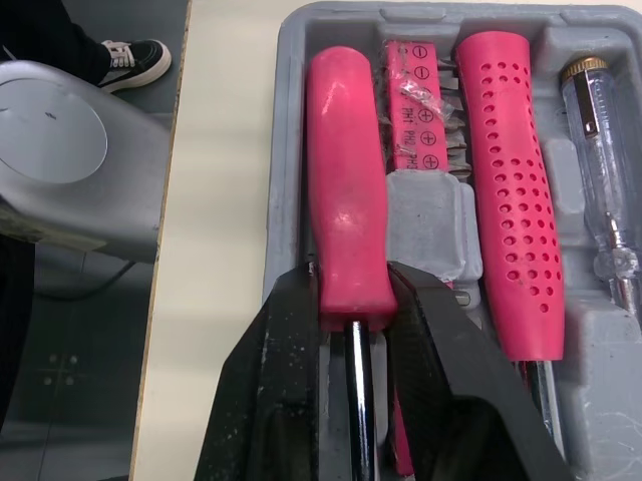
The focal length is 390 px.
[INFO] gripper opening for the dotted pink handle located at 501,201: 2.0 cm
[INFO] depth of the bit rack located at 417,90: 11.9 cm
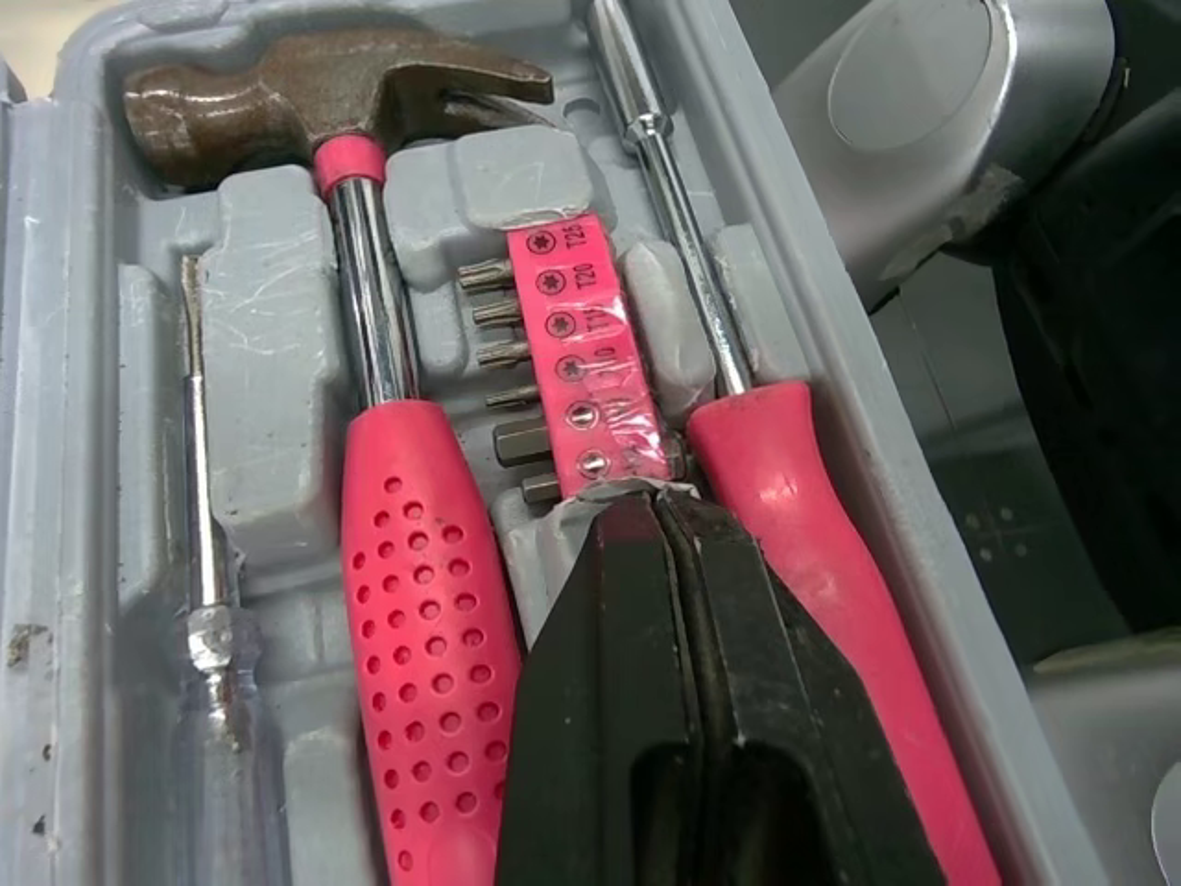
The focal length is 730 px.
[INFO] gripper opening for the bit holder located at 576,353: 1.6 cm
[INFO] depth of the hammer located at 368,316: 11.4 cm
